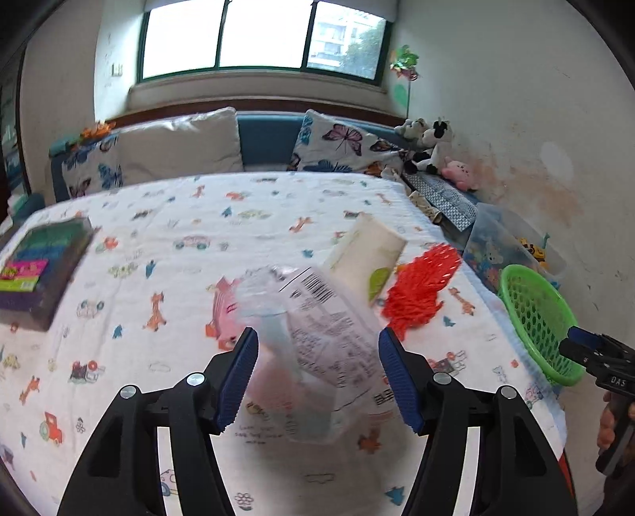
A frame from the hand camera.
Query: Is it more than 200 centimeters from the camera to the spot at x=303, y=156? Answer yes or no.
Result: No
